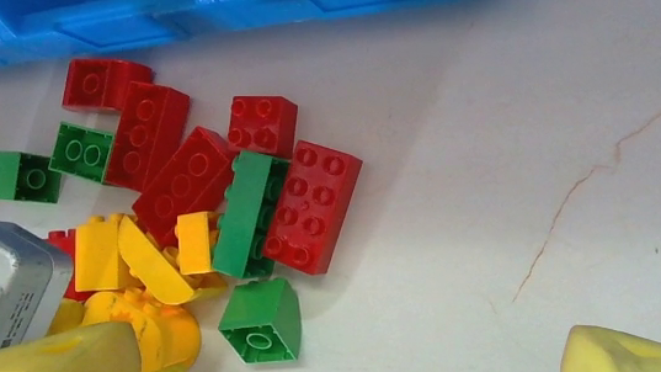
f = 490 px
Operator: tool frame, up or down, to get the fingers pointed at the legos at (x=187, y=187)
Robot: Down.
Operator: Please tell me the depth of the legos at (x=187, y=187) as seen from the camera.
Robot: 26.9 centimeters.
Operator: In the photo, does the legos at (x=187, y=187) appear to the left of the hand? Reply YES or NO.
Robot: YES.
